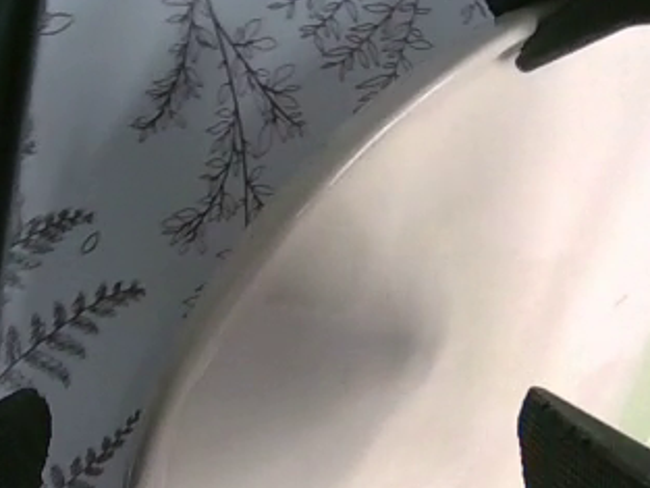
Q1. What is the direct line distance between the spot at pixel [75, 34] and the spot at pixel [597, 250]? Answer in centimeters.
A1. 12.7

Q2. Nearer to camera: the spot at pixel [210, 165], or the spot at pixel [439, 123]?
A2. spot at pixel [439, 123]

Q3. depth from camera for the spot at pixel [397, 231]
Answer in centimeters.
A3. 15.3

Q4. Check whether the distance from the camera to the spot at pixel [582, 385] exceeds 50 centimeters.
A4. nope

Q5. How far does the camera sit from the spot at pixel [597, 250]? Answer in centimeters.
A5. 19.8

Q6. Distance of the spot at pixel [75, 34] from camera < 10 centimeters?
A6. nope

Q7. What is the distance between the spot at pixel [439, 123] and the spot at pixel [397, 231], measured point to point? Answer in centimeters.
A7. 2.2

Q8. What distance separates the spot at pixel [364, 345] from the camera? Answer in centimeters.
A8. 16.6

